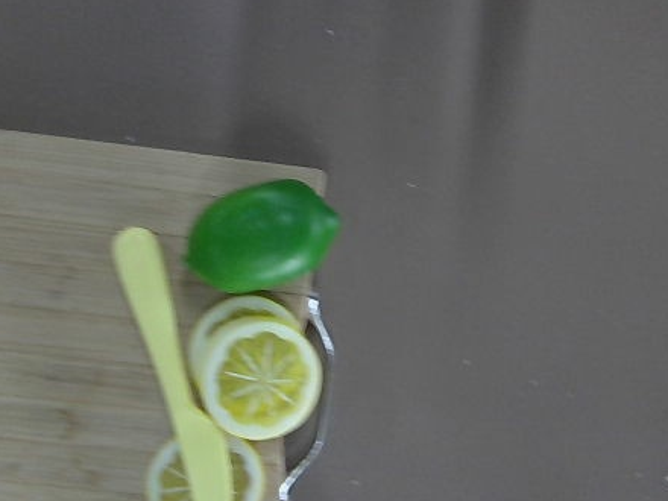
From where the picture was taken, the point at (415, 462) is about fifteen inches away.
From where the picture was taken, the point at (175, 78) is about fourteen inches away.
From where the picture was taken, the point at (334, 163) is about fifteen inches away.
From where the picture was taken, the point at (58, 166) is about thirteen inches away.
From where the picture was taken, the point at (480, 201) is about fifteen inches away.
From where the picture was taken, the point at (173, 105) is about fourteen inches away.
